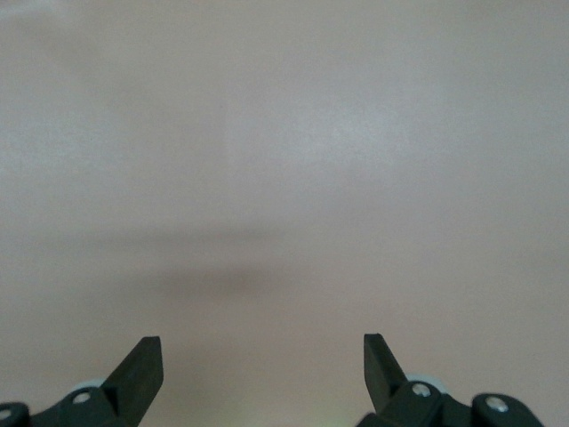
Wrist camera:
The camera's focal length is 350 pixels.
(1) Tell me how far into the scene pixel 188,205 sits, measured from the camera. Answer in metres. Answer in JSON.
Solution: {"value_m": 0.641}
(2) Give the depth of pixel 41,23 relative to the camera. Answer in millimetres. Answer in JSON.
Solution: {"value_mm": 611}
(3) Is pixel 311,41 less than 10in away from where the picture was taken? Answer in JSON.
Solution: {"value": false}
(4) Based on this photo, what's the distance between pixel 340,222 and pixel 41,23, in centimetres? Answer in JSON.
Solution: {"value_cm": 64.7}
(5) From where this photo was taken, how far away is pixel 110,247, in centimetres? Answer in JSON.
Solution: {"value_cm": 65.2}
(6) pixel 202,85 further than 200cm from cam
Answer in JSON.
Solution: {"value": false}
